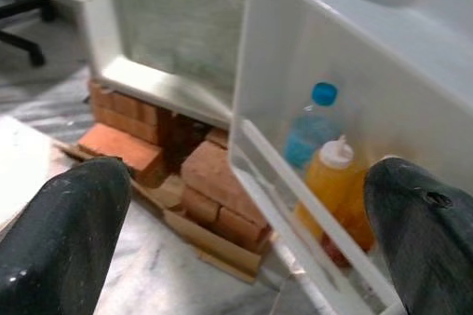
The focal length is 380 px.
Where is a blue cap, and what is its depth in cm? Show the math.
Location: (325, 92)
Opposite edges: (312, 90), (335, 98)
Apparent span = √((335 - 312)² + (98 - 90)²) = 24 px
Real span ≈ 2.9 cm
Distance from the camera = focal length · real span / apparent span = 380 · 2.9 / 24 = 45.9 cm
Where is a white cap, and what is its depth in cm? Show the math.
Location: (335, 153)
Opposite edges: (322, 162), (350, 148)
Apparent span = √((350 - 322)² + (162 - 148)²) = 31 px
Real span ≈ 3.7 cm
Distance from the camera = focal length · real span / apparent span = 380 · 3.7 / 31 = 45.4 cm
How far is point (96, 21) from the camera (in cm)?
82.3
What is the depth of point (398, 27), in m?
0.355
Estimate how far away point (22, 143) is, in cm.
108.1
